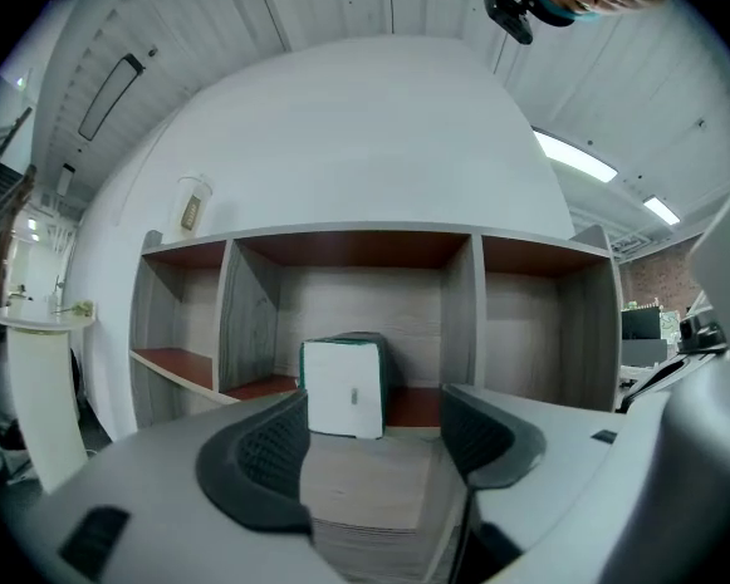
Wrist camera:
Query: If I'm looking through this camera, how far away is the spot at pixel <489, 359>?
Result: The range from the camera to the spot at pixel <489, 359> is 28.0 centimeters.
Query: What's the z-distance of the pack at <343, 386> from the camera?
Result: The estimated depth of the pack at <343, 386> from the camera is 15.1 centimeters.
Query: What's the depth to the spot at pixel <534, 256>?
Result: The distance between the lens and the spot at pixel <534, 256> is 21.6 centimeters.
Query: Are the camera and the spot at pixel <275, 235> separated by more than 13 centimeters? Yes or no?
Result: yes
